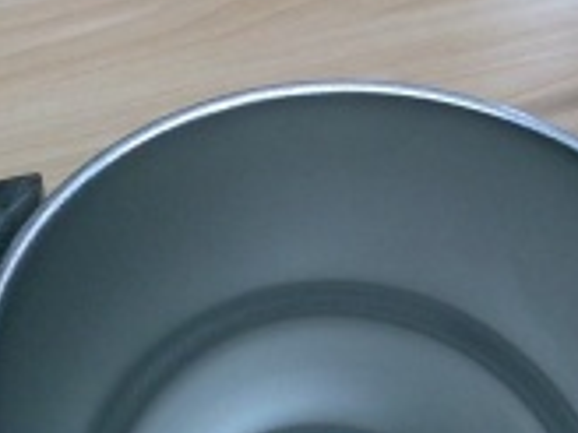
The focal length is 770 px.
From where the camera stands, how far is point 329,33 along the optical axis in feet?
0.847

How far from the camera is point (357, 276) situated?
10.1cm

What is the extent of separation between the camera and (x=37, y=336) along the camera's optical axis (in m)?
0.079

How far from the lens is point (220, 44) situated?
252 millimetres

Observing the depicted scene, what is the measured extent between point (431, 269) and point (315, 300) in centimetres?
1.6

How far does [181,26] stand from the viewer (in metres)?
0.259

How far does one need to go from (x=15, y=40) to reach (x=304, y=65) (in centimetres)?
9.6

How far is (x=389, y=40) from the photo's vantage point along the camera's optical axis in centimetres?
25.6

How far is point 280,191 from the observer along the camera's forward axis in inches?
3.72

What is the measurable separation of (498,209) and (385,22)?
0.600ft

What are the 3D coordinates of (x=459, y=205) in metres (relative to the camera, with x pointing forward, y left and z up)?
(0.095, -0.021, 0.001)

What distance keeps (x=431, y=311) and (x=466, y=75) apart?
0.520ft

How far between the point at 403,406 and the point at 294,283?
25 mm

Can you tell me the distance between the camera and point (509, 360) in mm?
99

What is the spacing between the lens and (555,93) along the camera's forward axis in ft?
0.788

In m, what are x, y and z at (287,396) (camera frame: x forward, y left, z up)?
(0.110, 0.000, -0.026)

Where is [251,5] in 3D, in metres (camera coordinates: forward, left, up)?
(0.268, 0.013, 0.075)
